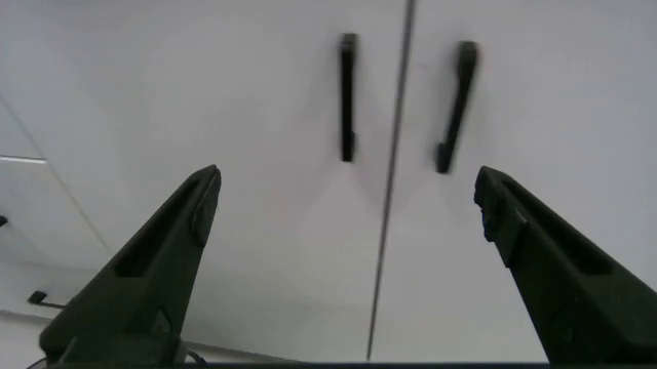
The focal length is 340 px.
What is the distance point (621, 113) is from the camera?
9.41 inches

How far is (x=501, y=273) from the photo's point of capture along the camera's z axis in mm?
354

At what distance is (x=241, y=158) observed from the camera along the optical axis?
13.00 inches

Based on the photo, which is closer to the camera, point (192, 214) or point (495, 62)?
point (192, 214)

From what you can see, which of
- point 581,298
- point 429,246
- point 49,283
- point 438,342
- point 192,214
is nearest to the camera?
point 581,298

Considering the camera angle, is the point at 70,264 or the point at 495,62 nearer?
the point at 495,62

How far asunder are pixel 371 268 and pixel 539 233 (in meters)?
0.31

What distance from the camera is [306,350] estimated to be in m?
0.55

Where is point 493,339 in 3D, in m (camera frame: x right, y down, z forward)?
(0.214, 0.199, 0.430)

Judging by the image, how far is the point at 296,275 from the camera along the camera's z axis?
42.6 centimetres

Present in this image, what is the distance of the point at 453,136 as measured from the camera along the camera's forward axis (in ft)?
0.82

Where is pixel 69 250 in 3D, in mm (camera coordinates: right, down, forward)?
(-393, 100, 510)

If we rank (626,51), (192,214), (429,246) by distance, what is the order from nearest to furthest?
(192,214), (626,51), (429,246)

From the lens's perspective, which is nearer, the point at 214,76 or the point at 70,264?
the point at 214,76

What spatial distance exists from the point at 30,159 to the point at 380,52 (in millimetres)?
418

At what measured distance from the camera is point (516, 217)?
0.318 ft

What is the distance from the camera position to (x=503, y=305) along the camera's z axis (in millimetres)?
385

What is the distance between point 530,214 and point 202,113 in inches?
11.11

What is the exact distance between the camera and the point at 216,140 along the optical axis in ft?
1.06

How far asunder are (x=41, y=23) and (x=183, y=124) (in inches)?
5.31

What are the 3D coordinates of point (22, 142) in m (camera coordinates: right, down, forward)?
(-0.342, -0.048, 0.374)

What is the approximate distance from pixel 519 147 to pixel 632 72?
0.267 ft

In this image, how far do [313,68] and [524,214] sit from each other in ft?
0.67
